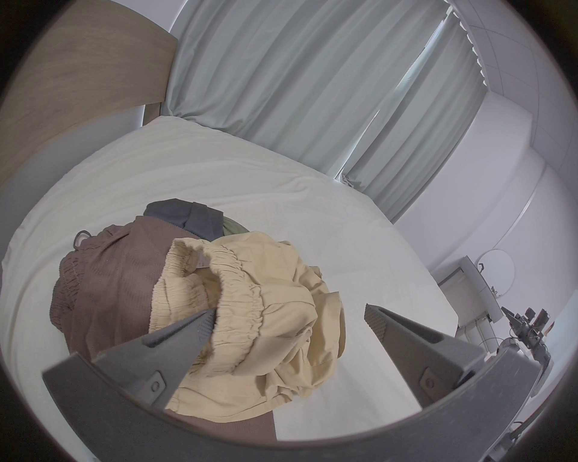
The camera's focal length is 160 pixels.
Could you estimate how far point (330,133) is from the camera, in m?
1.050 m
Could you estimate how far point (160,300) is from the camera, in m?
0.123 m
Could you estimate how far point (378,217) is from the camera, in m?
1.159 m
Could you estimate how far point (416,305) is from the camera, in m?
0.486 m
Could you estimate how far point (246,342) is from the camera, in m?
0.086 m
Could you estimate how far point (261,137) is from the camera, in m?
0.973 m
